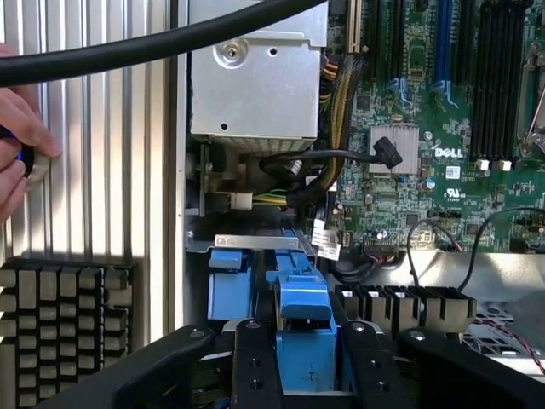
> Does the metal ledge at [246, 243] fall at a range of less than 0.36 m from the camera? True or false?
True
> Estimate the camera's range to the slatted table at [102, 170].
It's about 0.335 m away.
